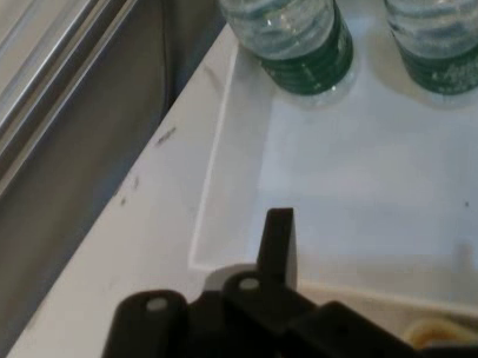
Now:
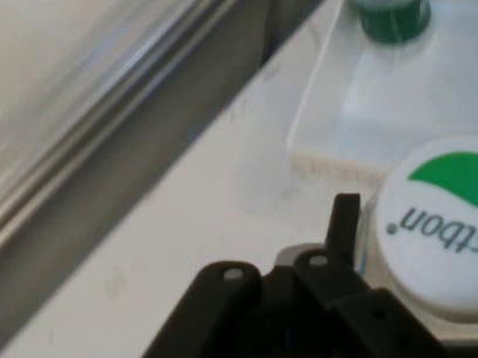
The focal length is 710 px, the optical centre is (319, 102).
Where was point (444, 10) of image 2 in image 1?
[367, 28]
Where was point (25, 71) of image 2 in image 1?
out of view
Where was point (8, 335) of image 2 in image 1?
out of view
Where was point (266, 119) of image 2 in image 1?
[165, 199]
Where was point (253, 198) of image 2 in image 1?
hidden
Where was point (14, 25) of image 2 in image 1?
out of view
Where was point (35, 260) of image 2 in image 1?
out of view
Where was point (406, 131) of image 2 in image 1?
[342, 196]
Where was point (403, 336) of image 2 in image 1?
on the gripper
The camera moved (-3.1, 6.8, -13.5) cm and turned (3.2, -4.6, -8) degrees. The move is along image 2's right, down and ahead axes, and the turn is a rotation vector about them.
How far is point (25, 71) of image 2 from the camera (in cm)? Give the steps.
In image 1: out of view, so can't triangulate
Depth: about 71.9 cm
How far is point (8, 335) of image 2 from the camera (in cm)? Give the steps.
In image 1: out of view, so can't triangulate
Depth: about 86.9 cm
